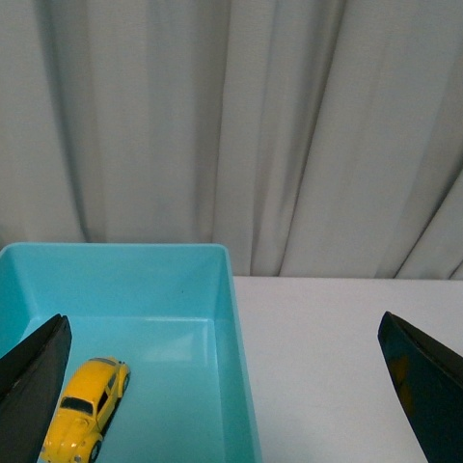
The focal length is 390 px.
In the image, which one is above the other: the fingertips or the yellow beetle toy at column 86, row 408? In the image, the fingertips are above the yellow beetle toy at column 86, row 408.
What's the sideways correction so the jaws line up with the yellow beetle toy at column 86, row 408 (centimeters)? From here, 8.8 cm left.
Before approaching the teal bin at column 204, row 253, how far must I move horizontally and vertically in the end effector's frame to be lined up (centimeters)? Shift 1.3 cm right and 15.6 cm down.
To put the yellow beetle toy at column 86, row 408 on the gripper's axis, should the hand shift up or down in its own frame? Move the gripper down.
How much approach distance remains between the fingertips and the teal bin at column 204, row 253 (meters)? 0.277 m along the approach axis.
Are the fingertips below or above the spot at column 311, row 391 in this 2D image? In the 2D image, the fingertips are above the spot at column 311, row 391.
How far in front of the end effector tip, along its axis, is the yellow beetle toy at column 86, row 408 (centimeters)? The yellow beetle toy at column 86, row 408: 12.4 cm.
